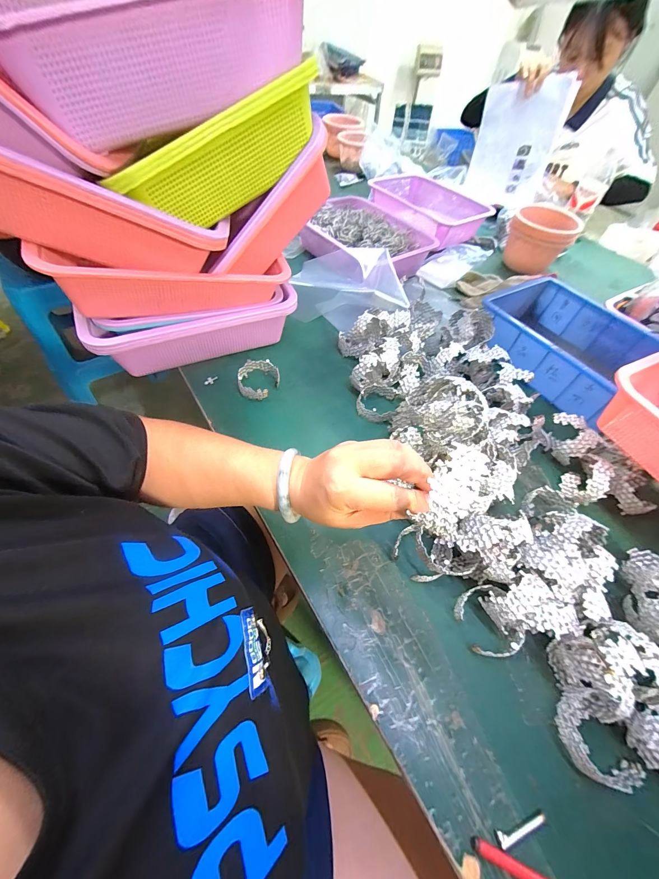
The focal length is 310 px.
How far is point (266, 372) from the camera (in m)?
0.465
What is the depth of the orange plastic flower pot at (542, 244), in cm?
77.3
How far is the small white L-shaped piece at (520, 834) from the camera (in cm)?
24.1
